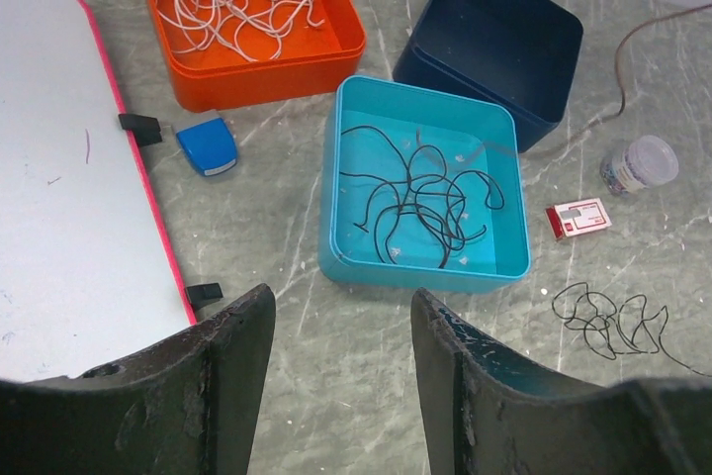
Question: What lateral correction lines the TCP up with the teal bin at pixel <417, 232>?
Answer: right: 6.1 centimeters

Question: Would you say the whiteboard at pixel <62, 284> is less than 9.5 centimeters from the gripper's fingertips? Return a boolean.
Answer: false

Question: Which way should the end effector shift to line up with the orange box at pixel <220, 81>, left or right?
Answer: left

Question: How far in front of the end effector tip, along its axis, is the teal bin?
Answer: 19.3 centimeters

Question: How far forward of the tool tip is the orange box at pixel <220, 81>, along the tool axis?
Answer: 25.8 centimeters

